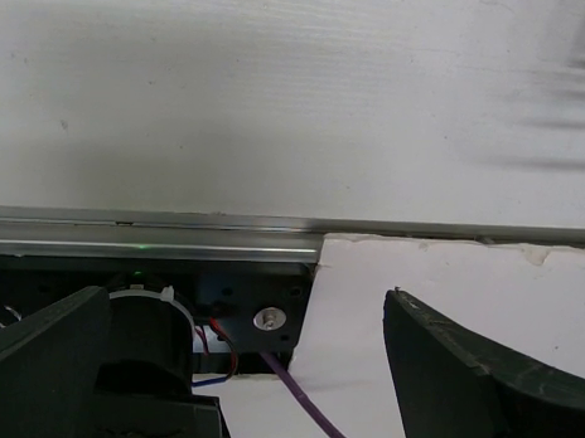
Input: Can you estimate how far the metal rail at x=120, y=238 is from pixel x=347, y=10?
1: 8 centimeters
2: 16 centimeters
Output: 2: 16 centimeters
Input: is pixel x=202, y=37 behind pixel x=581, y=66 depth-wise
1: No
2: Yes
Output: 1: No
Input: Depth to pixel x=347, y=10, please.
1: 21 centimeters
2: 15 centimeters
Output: 1: 21 centimeters
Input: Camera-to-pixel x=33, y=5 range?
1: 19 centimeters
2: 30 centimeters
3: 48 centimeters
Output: 1: 19 centimeters
